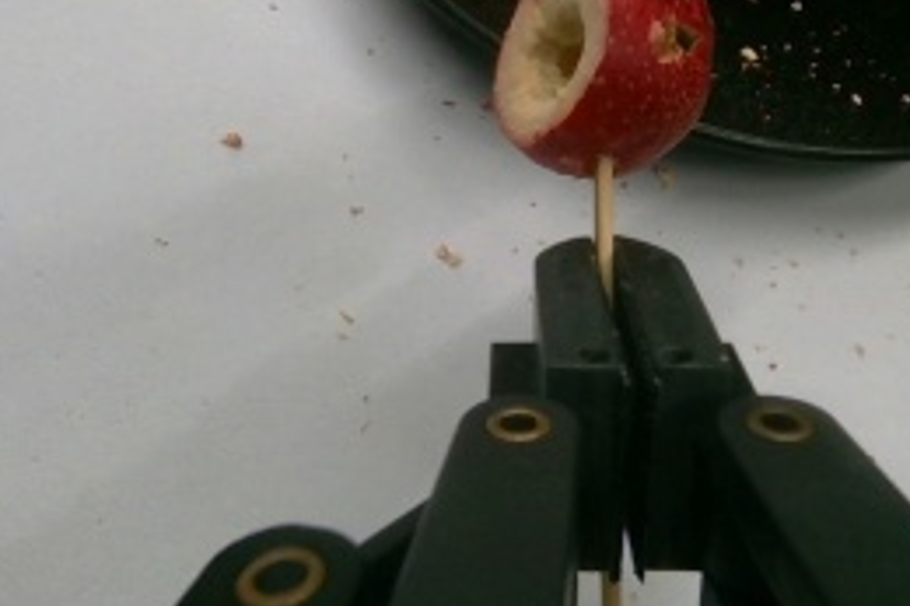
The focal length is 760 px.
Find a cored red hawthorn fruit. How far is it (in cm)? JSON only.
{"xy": [607, 57], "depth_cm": 8.5}
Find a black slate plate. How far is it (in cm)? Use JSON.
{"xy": [897, 33], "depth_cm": 21.5}
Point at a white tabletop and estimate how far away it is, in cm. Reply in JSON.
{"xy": [43, 190], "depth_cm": 14.9}
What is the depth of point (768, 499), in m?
0.06
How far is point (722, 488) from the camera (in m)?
0.07
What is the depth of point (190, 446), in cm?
12.5
